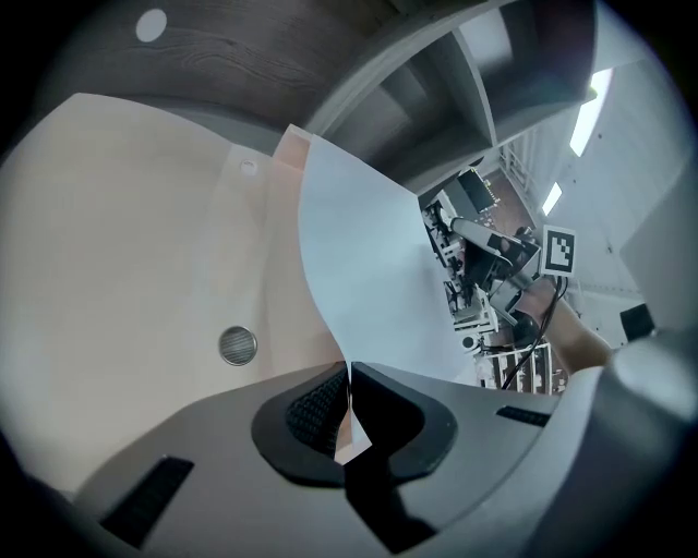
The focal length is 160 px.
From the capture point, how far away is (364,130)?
11.06 inches

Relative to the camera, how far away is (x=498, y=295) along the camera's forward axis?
0.197m

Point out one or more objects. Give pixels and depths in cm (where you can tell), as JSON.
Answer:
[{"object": "open folder", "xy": [132, 252]}, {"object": "round snap", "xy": [238, 346], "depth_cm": 10.3}]

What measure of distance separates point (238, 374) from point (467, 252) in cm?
32.7

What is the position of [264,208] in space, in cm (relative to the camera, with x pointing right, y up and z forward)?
(-8.7, 7.7, 15.4)

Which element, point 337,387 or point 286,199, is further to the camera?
point 286,199

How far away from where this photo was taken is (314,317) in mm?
152

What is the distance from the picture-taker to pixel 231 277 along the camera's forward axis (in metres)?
0.115

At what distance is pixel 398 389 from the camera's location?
0.068 metres

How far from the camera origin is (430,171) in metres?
0.309

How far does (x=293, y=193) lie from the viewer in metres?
0.187

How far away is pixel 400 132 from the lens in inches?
11.55

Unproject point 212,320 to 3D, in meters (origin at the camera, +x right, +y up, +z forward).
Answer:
(-0.096, -0.028, 0.096)

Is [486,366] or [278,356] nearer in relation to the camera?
[278,356]

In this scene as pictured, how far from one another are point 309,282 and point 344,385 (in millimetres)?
101

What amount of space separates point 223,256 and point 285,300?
0.064m

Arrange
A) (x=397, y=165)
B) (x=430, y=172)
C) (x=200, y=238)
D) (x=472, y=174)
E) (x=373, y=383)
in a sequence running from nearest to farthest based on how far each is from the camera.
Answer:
(x=373, y=383) → (x=200, y=238) → (x=430, y=172) → (x=397, y=165) → (x=472, y=174)

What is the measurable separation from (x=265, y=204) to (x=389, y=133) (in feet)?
1.132
